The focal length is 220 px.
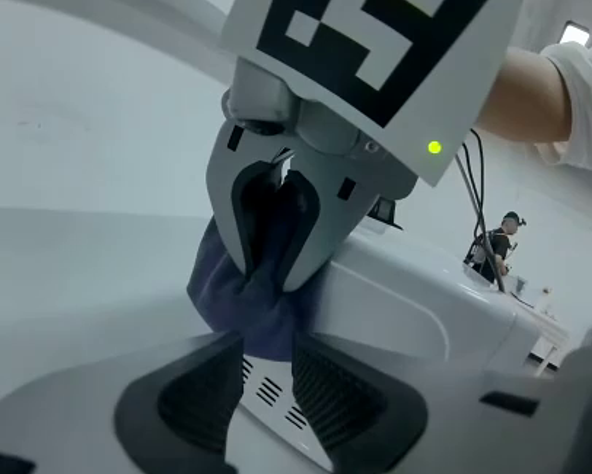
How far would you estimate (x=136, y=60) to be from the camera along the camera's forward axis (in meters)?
0.451

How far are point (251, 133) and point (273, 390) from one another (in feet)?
0.759

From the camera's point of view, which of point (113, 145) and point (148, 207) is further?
point (148, 207)

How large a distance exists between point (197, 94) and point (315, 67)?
0.823 meters

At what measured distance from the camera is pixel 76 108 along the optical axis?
38.2cm

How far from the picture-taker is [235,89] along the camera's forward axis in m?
0.092

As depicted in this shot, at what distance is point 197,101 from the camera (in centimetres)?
67.7

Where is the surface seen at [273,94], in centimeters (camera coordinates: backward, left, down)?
(-9.0, 0.9, -6.6)

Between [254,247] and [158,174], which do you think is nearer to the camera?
[254,247]

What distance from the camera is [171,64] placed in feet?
1.778

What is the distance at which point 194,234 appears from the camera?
0.720 metres

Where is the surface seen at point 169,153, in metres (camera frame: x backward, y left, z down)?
(-0.685, 0.451, -0.303)

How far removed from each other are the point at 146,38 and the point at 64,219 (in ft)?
2.012

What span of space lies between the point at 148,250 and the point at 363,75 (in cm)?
61.5

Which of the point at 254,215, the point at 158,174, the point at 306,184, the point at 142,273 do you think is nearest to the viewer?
the point at 306,184

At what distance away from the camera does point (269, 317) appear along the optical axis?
0.488 feet

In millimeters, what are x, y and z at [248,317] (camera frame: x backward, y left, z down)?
(-147, 32, 57)

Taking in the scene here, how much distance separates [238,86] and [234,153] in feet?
0.139

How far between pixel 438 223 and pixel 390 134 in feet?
12.024

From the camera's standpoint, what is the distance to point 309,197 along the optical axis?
13.3cm

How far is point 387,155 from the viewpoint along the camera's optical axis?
0.383 feet

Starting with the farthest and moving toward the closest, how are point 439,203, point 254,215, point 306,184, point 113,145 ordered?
point 439,203 → point 113,145 → point 254,215 → point 306,184

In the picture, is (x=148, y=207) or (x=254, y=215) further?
(x=148, y=207)
